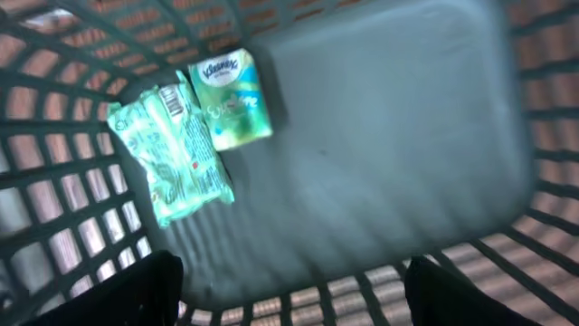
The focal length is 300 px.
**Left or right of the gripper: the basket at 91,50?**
left

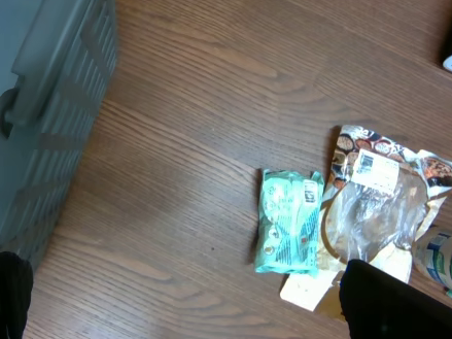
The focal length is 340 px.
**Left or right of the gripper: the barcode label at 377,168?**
right

